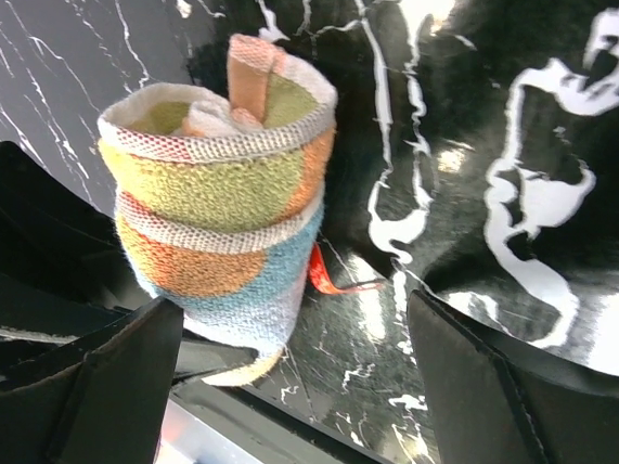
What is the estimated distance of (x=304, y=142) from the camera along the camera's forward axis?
0.105 m

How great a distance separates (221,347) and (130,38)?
12.5cm

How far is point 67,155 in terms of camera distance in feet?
0.884

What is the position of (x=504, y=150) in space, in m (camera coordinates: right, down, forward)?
(0.048, -0.020, 0.105)

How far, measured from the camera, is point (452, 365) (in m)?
0.109

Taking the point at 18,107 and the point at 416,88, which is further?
the point at 18,107

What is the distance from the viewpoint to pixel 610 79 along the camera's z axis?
0.085 m

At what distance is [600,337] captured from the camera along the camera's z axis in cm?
12.0

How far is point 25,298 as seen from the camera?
13.5 centimetres

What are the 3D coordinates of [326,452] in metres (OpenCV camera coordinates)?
(0.013, 0.165, 0.312)

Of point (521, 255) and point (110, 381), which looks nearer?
point (110, 381)

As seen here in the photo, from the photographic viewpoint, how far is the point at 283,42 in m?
0.125

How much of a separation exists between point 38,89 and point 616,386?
0.284 metres

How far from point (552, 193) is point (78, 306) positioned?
0.152m

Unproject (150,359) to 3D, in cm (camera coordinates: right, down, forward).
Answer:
(-4.4, 3.5, 11.5)

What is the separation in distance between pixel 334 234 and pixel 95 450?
0.341ft

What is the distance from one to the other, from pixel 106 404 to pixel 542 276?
116mm

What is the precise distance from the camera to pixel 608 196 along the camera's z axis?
9.8 centimetres

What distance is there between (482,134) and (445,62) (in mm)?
20

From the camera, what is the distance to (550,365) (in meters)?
0.083

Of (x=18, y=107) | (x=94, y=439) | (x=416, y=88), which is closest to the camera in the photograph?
(x=94, y=439)

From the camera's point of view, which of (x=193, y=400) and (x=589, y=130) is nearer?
(x=589, y=130)

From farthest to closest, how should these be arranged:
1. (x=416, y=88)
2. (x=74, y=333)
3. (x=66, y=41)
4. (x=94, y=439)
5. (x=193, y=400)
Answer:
(x=193, y=400) > (x=66, y=41) > (x=74, y=333) > (x=416, y=88) > (x=94, y=439)
